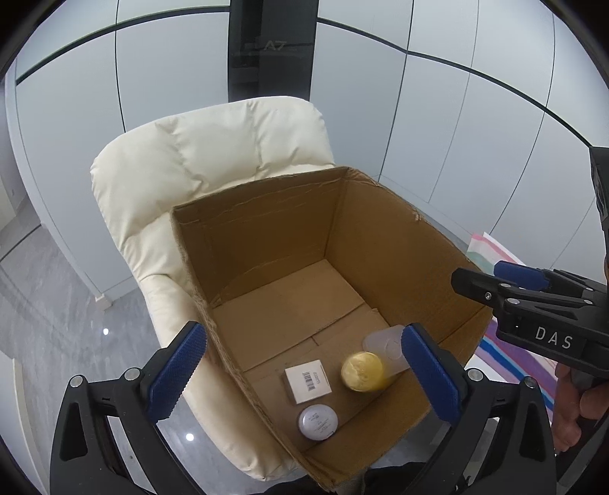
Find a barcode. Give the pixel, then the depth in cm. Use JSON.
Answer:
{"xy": [308, 381], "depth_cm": 27.6}

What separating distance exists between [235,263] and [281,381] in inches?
7.80

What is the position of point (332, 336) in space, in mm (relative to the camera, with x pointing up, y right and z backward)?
(-134, 50, -379)

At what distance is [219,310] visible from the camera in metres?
0.39

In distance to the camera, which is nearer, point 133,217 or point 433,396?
point 433,396

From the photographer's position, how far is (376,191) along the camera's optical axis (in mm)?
322

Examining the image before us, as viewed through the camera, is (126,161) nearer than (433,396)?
No

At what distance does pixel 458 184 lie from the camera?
1141 mm

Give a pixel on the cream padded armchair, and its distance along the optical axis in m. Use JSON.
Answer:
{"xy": [213, 160], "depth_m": 0.394}

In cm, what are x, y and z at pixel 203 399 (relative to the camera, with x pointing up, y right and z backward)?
(-14.6, -10.1, -19.2)

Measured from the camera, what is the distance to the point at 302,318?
39.8 cm

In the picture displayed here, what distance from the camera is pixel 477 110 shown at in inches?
31.78

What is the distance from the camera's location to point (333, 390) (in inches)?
12.36

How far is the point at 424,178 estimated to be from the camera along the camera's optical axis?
4.338ft

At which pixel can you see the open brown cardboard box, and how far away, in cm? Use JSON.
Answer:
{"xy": [400, 243], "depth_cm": 32.0}

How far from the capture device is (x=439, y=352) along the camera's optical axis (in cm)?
7.6

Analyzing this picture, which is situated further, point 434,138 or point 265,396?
point 434,138

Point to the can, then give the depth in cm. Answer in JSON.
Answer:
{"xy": [363, 372], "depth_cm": 27.6}

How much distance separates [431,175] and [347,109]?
2.264 ft

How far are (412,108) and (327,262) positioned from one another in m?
1.31

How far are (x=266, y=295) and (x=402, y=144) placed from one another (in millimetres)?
1432
